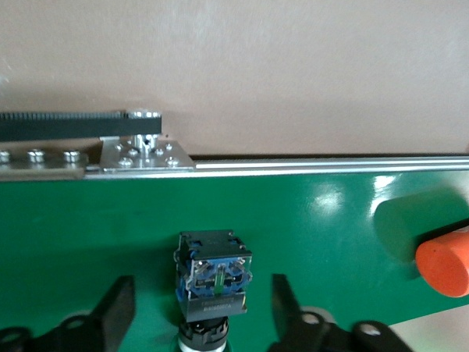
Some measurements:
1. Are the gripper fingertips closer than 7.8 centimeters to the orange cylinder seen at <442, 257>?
no
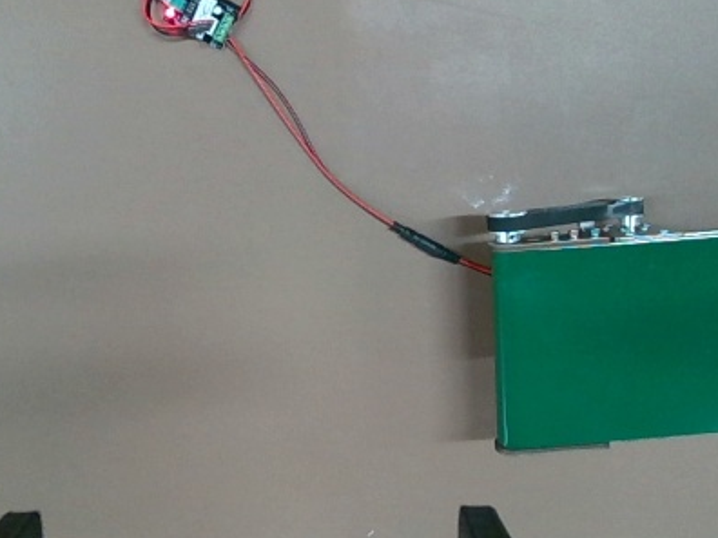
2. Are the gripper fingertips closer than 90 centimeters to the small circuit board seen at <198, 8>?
yes
